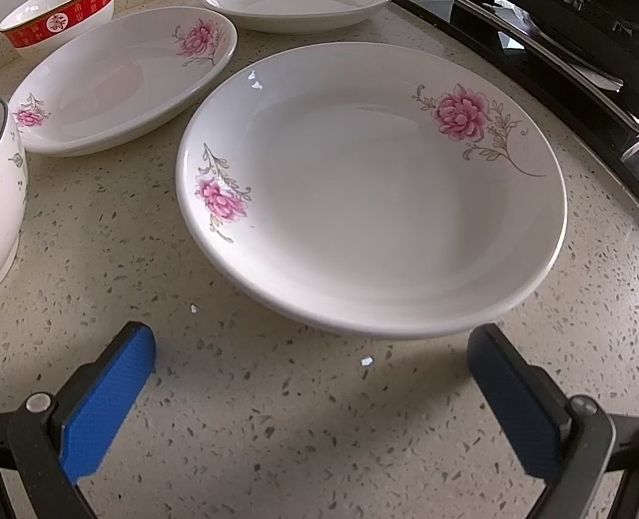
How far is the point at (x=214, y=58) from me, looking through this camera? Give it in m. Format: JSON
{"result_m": 0.180}

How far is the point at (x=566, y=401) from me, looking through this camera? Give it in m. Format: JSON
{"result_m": 0.066}

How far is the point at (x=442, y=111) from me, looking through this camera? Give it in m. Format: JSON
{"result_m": 0.159}

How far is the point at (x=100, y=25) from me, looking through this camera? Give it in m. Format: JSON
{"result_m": 0.195}

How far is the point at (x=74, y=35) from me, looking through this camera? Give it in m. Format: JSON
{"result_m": 0.190}

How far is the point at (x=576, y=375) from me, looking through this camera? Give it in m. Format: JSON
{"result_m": 0.107}

